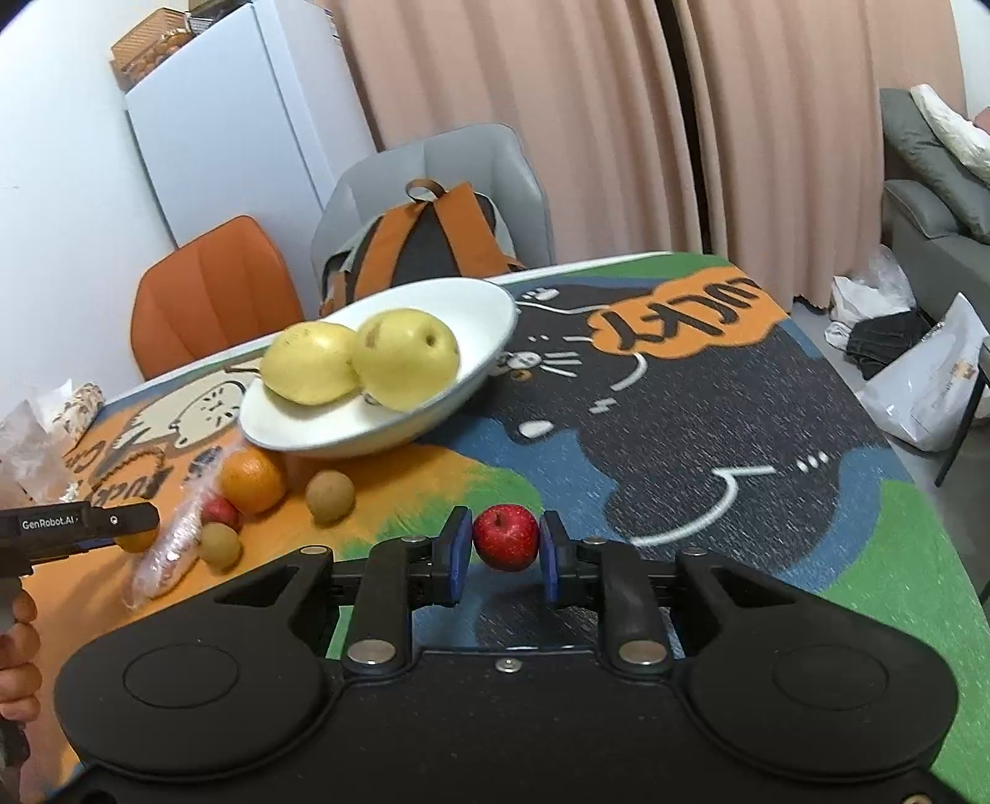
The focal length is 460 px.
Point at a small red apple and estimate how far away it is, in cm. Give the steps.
Pixel: (506, 537)
Endpoints: (506, 504), (506, 571)
Span in the image = 571 - 504 = 67 px
Actual span ≈ 1.9 cm
Depth = focal length × actual span / span in the image = 460 × 1.9 / 67 = 13.0 cm
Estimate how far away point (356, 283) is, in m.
0.707
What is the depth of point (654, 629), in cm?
6.2
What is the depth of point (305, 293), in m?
1.076
